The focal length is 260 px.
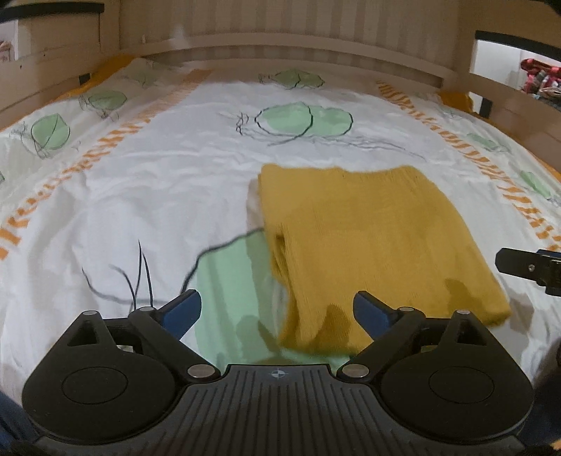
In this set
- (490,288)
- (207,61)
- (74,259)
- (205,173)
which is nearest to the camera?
(490,288)

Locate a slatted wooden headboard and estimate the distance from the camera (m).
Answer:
(281, 31), 0.947 m

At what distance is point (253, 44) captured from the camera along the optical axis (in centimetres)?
96.1

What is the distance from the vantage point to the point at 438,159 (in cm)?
41.6

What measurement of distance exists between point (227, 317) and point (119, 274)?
0.328 ft

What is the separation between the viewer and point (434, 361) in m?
0.058

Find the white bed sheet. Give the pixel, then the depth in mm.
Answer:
[158, 183], 303 mm

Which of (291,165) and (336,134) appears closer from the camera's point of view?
(291,165)

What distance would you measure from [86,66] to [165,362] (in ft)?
4.212

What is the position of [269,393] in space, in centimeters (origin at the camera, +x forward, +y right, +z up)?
(5.4, -0.2, -3.7)

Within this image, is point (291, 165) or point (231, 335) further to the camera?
point (291, 165)

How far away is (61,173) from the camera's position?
1.069ft

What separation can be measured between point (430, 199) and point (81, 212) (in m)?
0.382

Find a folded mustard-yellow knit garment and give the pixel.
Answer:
[367, 228]

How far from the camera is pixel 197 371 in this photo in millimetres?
60

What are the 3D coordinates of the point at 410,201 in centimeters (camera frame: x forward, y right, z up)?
(22.2, 12.5, 3.2)

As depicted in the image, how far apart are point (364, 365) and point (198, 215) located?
22.0 centimetres

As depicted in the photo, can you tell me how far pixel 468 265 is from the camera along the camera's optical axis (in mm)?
163

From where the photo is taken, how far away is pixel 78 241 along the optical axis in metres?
0.208

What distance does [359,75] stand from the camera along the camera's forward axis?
1.015m
